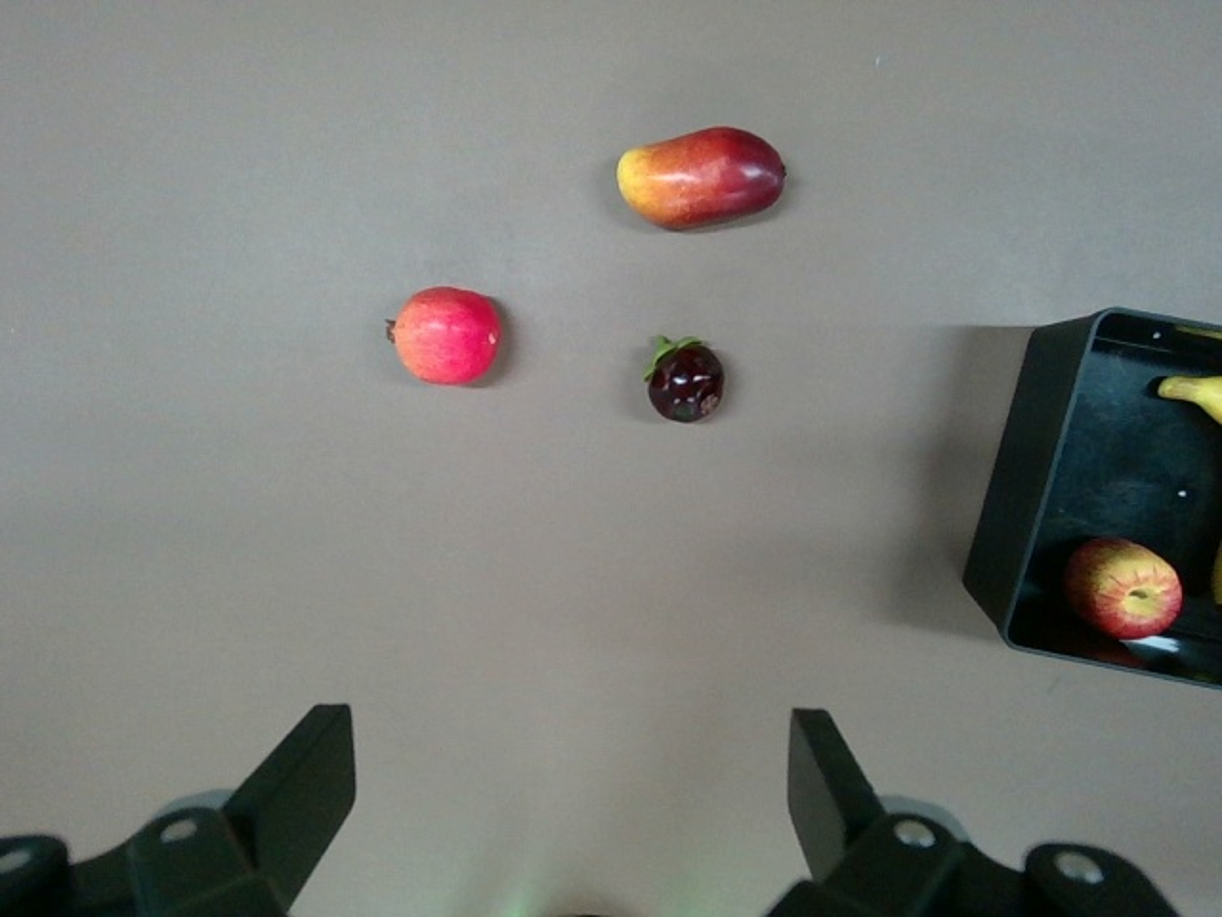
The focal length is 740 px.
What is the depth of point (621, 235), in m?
0.589
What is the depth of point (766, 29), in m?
0.554
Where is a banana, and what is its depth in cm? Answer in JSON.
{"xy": [1173, 386], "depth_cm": 56.4}
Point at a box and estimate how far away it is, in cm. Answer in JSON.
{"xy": [1100, 457], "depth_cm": 59.1}
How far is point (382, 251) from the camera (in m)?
0.605
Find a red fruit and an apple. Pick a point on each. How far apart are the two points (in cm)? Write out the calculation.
Red fruit: at (707, 176), depth ≈ 52.4 cm
Apple: at (1121, 587), depth ≈ 54.3 cm
Gap across the image ≈ 42.8 cm
Depth gap = 54.3 - 52.4 = 1.9 cm
Total distance = √(gap across the image² + depth gap²) = √(42.8² + 1.9²) = 42.8 cm
